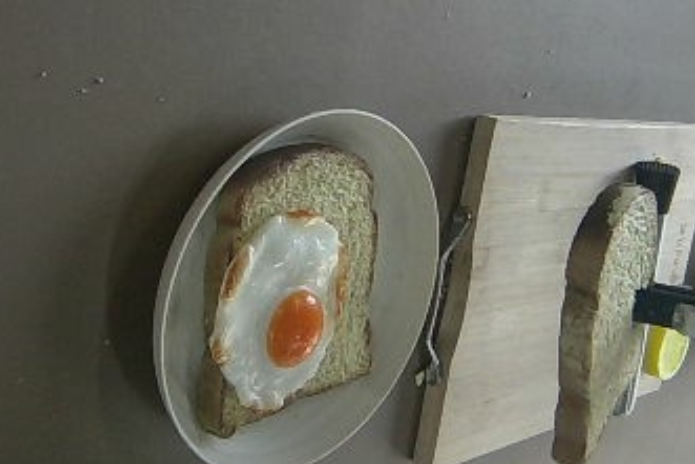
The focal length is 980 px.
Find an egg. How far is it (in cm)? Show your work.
Position in the image: (280, 299)
Endpoints: (248, 404), (307, 211)
Size in pixels = √((307 − 248)² + (404 − 211)²) = 202 px
Real size ≈ 10.1 cm
Depth = focal length × real size ÷ size in pixels = 980 × 10.1 ÷ 202 = 49.0 cm
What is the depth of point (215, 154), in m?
0.480
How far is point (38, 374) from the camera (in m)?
0.436
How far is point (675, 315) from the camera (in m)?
0.592
